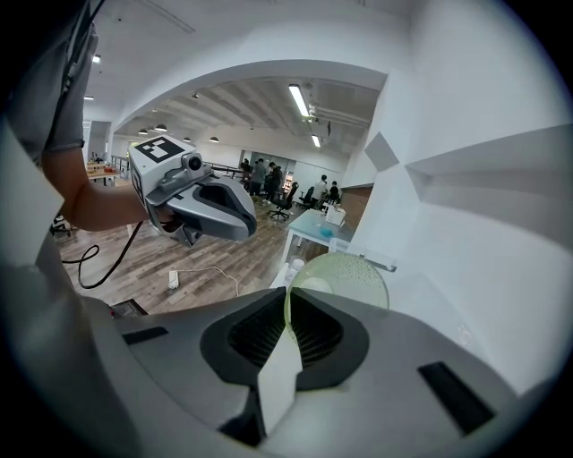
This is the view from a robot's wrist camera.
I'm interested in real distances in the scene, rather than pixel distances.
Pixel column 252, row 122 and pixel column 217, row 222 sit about 5.92 m from each other.
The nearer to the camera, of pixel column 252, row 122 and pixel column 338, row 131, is pixel column 338, row 131.
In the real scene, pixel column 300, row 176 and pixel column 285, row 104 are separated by 2.50 m, point to point.
